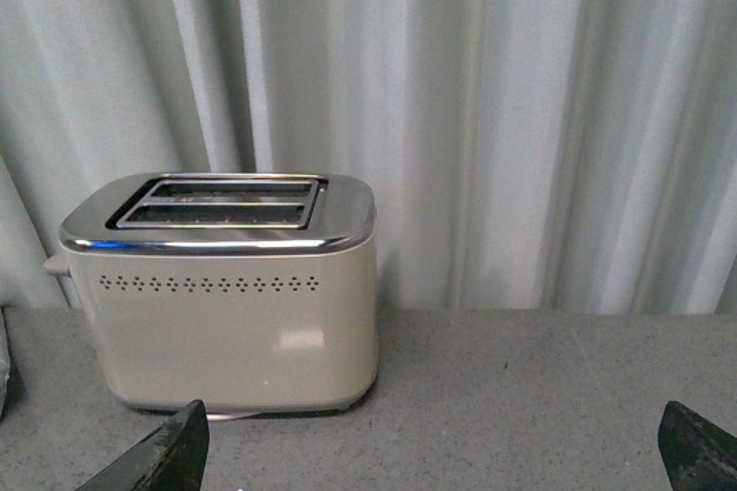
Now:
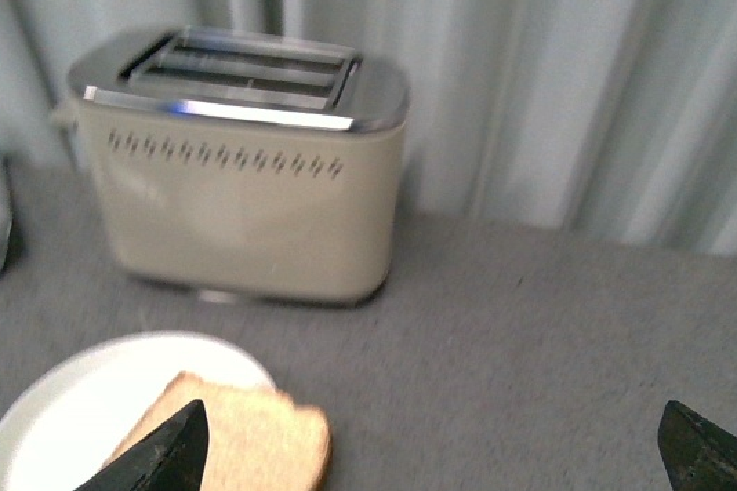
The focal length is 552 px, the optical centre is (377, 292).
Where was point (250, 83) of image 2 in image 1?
[228, 216]
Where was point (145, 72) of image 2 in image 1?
[131, 218]
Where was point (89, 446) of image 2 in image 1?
out of view
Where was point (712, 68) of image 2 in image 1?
[647, 148]
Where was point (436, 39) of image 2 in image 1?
[395, 153]
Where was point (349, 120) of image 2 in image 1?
[321, 239]
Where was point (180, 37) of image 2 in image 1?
[161, 184]
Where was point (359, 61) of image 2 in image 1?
[325, 183]
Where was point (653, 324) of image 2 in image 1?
[641, 391]
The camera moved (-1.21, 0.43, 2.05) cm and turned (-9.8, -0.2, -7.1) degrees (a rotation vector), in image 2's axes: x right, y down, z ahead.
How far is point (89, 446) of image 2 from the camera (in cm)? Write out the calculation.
Match in image 1: out of view, so can't triangulate
Depth: about 37.0 cm
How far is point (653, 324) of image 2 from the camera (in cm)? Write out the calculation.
Match in image 1: (641, 391)
Lens distortion: small
Without the rotation = (641, 391) rotated by (9.8, 0.2, 7.1) degrees = (630, 327)
Disparity in x = 630 - 653 = -23 px
Pixels from centre = 630 - 377 = 253 px
Depth = (focal length * move right - pixels from centre * move ahead) / disparity = (552 * (-1.21) - 253 * 2.05) / (-23) = (-667.92 - 518.65) / (-23) = -1186.57 / (-23) = 51.6 cm
